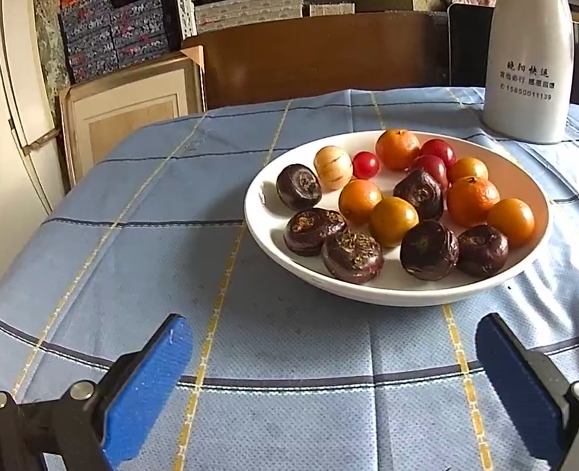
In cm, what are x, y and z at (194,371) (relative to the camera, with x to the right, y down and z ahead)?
(-6.2, 8.5, 20.3)

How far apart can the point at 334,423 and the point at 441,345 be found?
8.1 centimetres

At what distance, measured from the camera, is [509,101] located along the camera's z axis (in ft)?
1.29

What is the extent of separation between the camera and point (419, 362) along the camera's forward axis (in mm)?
185

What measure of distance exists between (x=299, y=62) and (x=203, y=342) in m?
1.10

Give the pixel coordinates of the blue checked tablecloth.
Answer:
(282, 415)

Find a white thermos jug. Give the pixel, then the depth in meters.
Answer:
(536, 47), 0.325 meters

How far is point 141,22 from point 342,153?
1261mm

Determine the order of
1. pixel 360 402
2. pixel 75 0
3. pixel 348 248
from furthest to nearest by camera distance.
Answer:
pixel 75 0
pixel 348 248
pixel 360 402

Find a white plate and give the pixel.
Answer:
[276, 239]

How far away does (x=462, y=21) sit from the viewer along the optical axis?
0.90 meters

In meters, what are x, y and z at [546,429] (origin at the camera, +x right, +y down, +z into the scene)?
(0.058, 0.047, 0.055)

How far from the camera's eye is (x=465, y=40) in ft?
3.06

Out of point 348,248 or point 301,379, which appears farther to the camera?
point 348,248

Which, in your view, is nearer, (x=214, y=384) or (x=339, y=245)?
(x=214, y=384)

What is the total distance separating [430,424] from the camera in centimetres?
15.2

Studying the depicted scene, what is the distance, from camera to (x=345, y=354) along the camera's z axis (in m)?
0.20

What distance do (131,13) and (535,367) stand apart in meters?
1.52

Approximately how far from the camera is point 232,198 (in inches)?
14.38

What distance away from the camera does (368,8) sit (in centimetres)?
105.5
